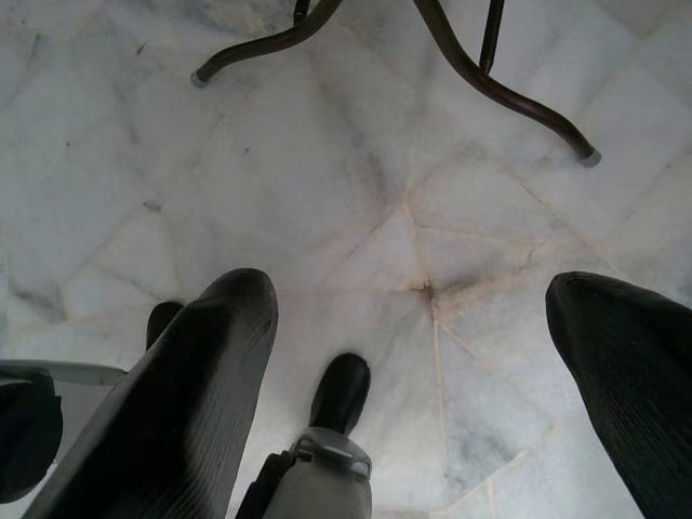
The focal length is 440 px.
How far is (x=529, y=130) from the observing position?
0.677 metres

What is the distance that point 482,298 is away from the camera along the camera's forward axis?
650 mm

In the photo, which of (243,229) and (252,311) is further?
(243,229)

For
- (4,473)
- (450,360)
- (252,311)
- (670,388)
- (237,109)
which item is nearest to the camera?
(670,388)

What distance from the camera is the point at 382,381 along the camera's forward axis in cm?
64.5

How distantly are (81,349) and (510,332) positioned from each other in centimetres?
66.5

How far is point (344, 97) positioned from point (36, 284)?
58.7 centimetres

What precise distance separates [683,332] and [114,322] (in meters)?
0.757

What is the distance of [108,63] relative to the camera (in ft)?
2.455

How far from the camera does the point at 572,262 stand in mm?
650

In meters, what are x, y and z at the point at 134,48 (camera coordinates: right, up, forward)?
(-0.366, 0.358, 0.747)

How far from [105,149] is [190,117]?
155 millimetres

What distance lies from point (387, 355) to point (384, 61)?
18.46 inches

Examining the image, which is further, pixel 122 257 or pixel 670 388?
pixel 122 257

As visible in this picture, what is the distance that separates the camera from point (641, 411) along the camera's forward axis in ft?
0.223

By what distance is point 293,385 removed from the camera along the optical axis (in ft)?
2.145

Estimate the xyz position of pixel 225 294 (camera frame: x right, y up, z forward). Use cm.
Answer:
(-2.3, -0.7, 8.2)

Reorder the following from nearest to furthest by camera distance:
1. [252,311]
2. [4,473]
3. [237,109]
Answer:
[252,311] < [4,473] < [237,109]

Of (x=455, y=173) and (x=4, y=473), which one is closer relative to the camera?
(x=4, y=473)

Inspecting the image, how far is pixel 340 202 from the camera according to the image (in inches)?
26.99

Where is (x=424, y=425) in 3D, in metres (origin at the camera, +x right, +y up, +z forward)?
(0.113, -0.248, 0.633)

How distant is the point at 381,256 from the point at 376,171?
13.6 cm

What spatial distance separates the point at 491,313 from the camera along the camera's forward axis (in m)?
0.646
